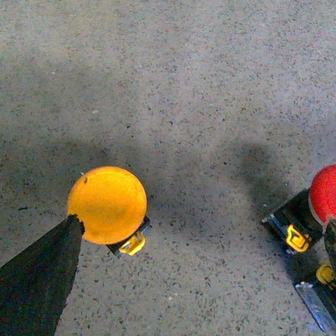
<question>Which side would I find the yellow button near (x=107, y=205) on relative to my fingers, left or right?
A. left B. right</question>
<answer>A</answer>
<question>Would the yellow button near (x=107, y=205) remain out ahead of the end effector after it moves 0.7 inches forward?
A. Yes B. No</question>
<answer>A</answer>
